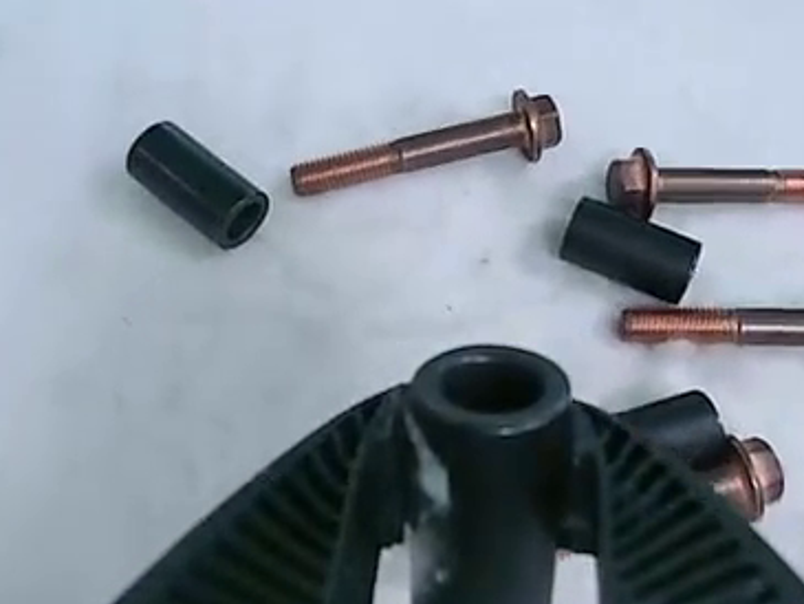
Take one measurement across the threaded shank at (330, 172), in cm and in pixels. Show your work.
True span ≈ 2.8 cm
Opposite edges: (294, 182), (399, 156)
Span in the image = √((399 − 294)² + (182 − 156)²) = 108 px
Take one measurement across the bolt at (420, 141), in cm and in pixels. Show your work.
True span ≈ 6.3 cm
Opposite edges: (325, 156), (561, 120)
Span in the image = √((561 − 325)² + (156 − 120)²) = 239 px
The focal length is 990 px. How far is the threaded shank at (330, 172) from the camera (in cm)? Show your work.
Distance from the camera = focal length × true span / span in the image = 990 × 2.8 / 108 = 25.7 cm
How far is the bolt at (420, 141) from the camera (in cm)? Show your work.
Distance from the camera = focal length × true span / span in the image = 990 × 6.3 / 239 = 26.1 cm
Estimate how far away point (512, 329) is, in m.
0.250
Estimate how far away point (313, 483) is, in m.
0.111
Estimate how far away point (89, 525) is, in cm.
21.5
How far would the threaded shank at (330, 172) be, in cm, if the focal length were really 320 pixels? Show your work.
Distance from the camera = focal length × true span / span in the image = 320 × 2.8 / 108 = 8.3 cm
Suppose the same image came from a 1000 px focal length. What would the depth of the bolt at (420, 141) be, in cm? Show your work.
Distance from the camera = focal length × true span / span in the image = 1000 × 6.3 / 239 = 26.4 cm
